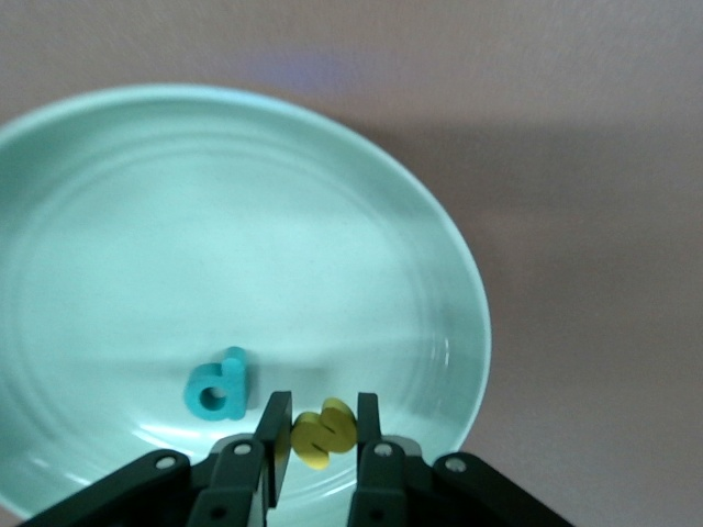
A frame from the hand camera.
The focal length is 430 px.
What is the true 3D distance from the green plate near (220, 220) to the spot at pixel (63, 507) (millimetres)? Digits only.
88
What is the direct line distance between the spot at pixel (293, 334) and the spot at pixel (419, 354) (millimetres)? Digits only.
49
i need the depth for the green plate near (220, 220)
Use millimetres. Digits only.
145
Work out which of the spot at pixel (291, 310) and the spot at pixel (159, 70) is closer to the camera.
spot at pixel (159, 70)
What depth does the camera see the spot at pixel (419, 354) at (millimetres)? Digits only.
166
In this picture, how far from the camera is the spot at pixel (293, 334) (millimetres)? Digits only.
166
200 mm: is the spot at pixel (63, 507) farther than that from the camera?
Nope.
